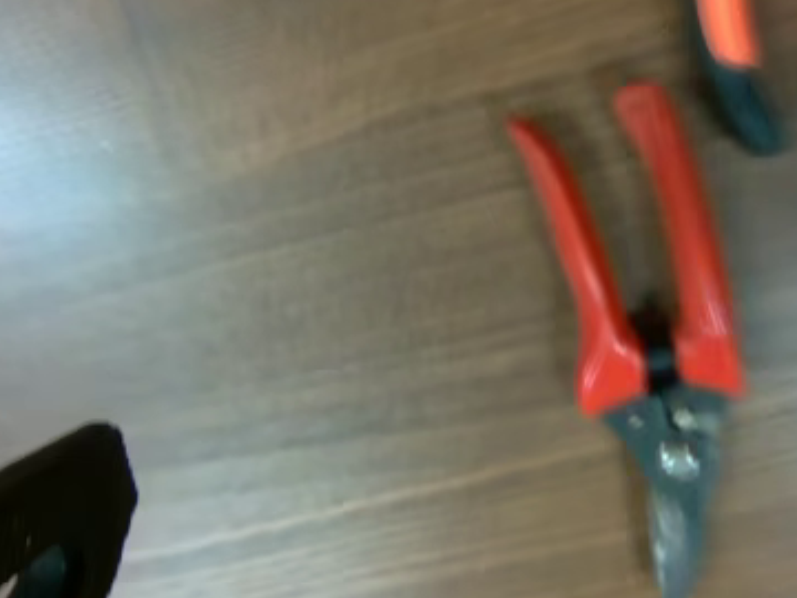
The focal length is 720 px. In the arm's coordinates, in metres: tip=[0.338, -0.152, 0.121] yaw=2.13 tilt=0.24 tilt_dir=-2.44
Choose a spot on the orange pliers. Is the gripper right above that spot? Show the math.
Orange pliers: pixel (658, 379)
Spot straight below the gripper: (495, 232)
Offset right in the picture: about 0.050 m
Offset up in the picture: about -0.041 m
Picture right, in the arm's axes = (cos(yaw), sin(yaw)) = (cos(2.13), sin(2.13)) = (-0.531, 0.848)
Picture up, in the arm's axes = (-sin(yaw), cos(yaw)) = (-0.848, -0.531)
Move = offset right * picture right + offset up * picture up = 0.050 * (-0.531, 0.848) + (-0.041) * (-0.848, -0.531) = (0.008, 0.064) m
New position = tip + move = (0.338, -0.152) + (0.008, 0.064) = (0.346, -0.088) m
Distance to move = sqrt(0.008^2 + 0.064^2) = 0.064 m
Lined up (within 0.02 m)? 0.064 >= 0.02, so no
